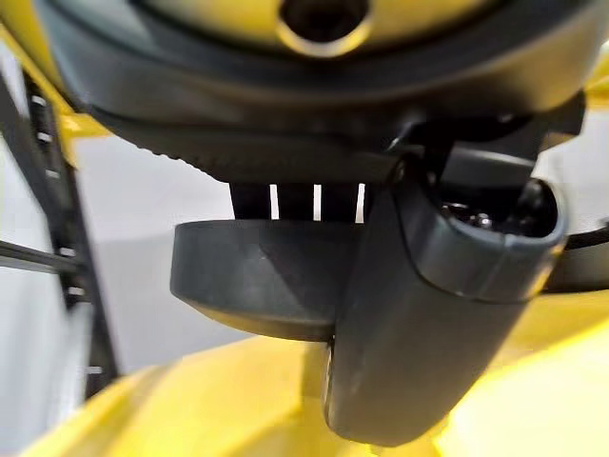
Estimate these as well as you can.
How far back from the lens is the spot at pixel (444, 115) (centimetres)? 5 cm from the camera.
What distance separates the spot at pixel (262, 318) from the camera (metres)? Maybe 0.09 m.
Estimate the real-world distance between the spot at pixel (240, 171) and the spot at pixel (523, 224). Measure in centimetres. Best guess: 6 cm.
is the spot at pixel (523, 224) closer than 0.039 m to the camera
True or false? False.
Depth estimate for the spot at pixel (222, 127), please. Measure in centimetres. Approximately 6 cm.
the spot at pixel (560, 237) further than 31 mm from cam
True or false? True.
